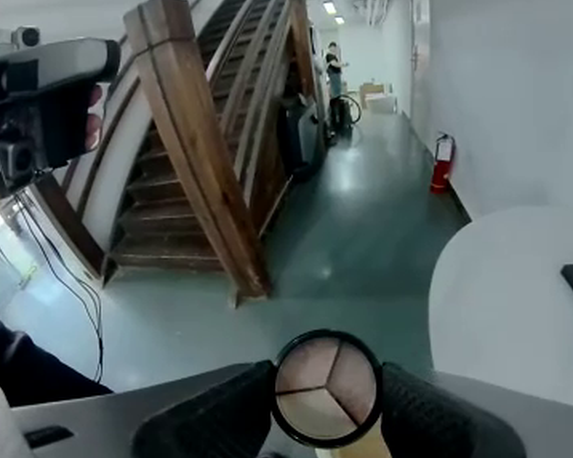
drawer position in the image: Not in this picture.
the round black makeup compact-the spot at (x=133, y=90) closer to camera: round black makeup compact
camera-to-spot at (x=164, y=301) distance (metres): 1.4
